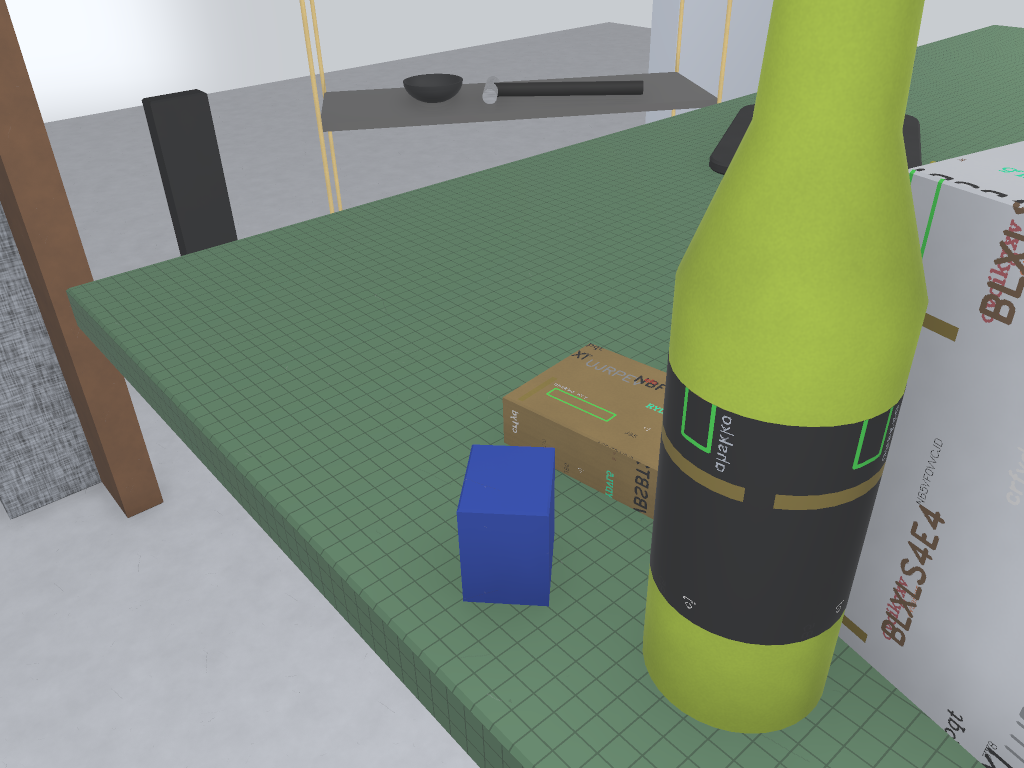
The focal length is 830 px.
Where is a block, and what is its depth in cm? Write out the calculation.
Pixel: (507, 525)
Edge pixels: (502, 603), (508, 446)
Apparent size = sqrt((508 - 502)**2 + (603 - 446)**2) = 157 px
Actual size ~ 5.7 cm
Distance = focal length * actual size / apparent size = 830 * 5.7 / 157 = 30.1 cm
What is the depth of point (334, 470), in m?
0.372
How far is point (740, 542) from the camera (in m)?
0.218
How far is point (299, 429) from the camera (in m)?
0.400
